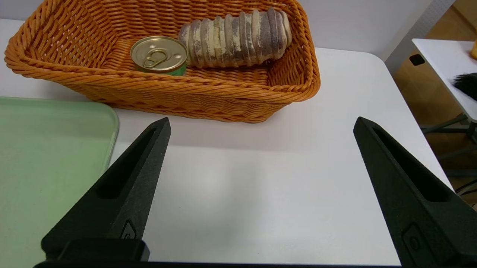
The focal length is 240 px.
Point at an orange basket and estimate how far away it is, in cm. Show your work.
Pixel: (298, 85)
Endpoints: (5, 61), (317, 61)
Size in pixels = 317 - 5 = 312 px
Physical size ≈ 29.5 cm
Distance from the camera = focal length × physical size / size in pixels = 240 × 29.5 / 312 = 22.7 cm
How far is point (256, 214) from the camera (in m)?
0.253
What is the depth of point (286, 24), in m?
0.301
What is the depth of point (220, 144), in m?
0.301
